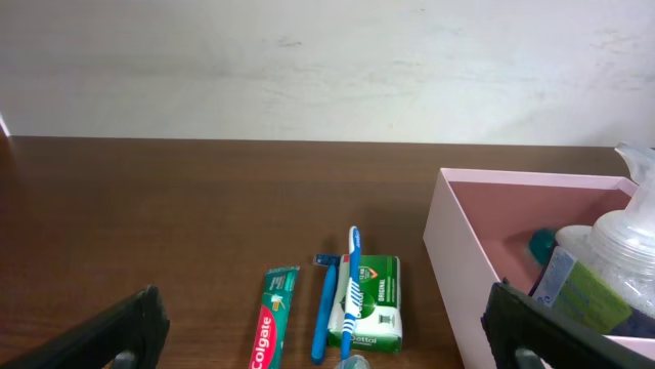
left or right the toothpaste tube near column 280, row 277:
left
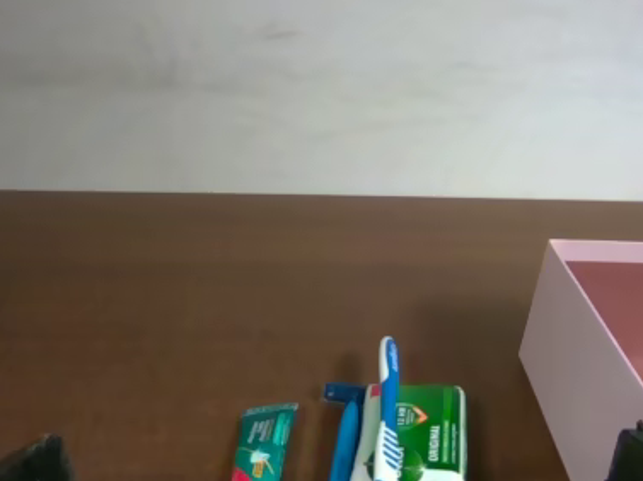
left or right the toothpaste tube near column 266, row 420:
left
